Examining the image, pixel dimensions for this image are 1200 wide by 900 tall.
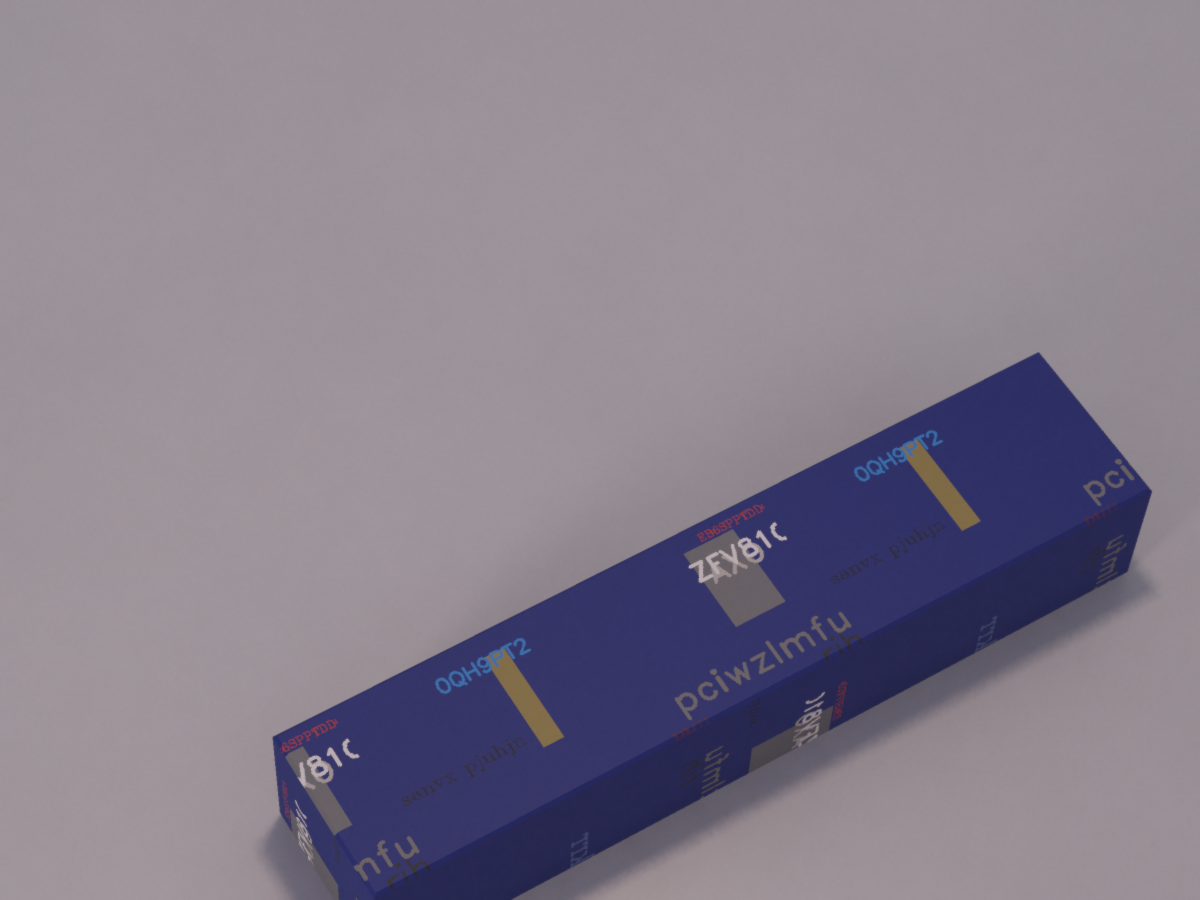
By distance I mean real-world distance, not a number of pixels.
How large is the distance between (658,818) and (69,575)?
14.4 centimetres

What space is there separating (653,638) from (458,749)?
0.049 m

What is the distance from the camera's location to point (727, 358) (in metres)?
0.805

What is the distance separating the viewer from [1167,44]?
86.3 centimetres

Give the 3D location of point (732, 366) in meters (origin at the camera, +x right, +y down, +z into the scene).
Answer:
(0.031, -0.020, 0.804)

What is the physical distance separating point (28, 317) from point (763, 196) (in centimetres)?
17.8

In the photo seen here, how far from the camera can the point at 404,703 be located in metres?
0.712

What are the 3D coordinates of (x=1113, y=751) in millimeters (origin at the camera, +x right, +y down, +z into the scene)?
(112, 66, 751)

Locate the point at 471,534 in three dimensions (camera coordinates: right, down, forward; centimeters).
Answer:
(-2.9, 1.9, 77.6)

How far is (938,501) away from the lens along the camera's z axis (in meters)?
0.743

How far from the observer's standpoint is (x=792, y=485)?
0.744m

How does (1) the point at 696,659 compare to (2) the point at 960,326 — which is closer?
(1) the point at 696,659

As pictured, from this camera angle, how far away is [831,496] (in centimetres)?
74.3

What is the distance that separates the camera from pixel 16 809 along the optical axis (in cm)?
73.5

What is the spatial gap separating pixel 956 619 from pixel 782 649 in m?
0.044

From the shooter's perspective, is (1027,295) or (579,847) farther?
(1027,295)

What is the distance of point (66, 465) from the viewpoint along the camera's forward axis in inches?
30.83

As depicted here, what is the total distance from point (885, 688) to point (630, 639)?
6.4cm

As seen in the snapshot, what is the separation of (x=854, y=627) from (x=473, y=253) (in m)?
0.152

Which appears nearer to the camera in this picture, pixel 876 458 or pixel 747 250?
pixel 876 458

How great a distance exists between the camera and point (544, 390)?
2.621 ft
